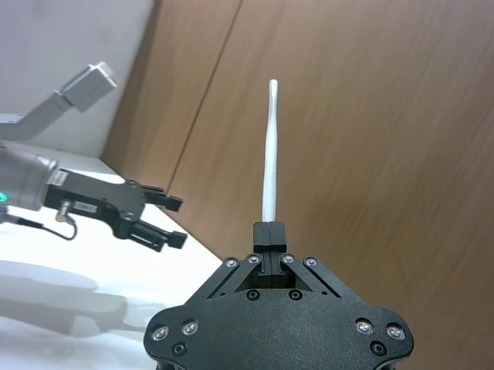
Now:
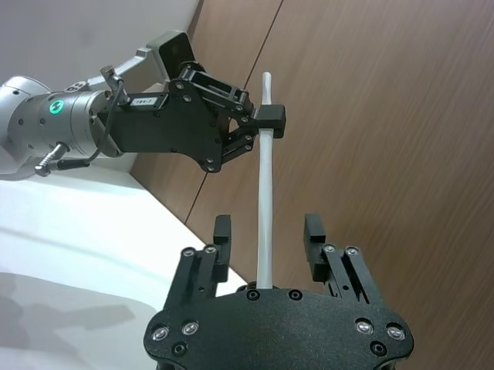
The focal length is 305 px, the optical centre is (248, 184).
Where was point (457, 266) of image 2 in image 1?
[433, 234]
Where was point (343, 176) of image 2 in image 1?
[320, 150]
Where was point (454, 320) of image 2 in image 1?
[430, 286]
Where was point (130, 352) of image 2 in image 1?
[108, 341]
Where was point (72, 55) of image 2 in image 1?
[26, 30]
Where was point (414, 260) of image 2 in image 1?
[392, 231]
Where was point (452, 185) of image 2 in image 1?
[428, 155]
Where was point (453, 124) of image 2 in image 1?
[428, 94]
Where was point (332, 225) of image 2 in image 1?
[311, 201]
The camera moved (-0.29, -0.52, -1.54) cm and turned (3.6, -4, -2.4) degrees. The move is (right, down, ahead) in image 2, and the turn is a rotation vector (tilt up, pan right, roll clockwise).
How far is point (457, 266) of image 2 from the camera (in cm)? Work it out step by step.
In image 1: (433, 234)
Lens distortion: small
With the camera's turn undone = (433, 234) rotated by (-3.6, 4, 2.4) degrees = (463, 265)
Shift in x = 463 - 457 = 6 px, too small to triangulate
Depth by eye ≈ 40.3 cm
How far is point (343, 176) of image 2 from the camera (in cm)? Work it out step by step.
In image 1: (320, 150)
Lens distortion: small
With the camera's turn undone = (320, 150) rotated by (-3.6, 4, 2.4) degrees = (343, 172)
Shift in y = 172 - 176 = -4 px, too small to triangulate
Depth by eye ≈ 54.7 cm
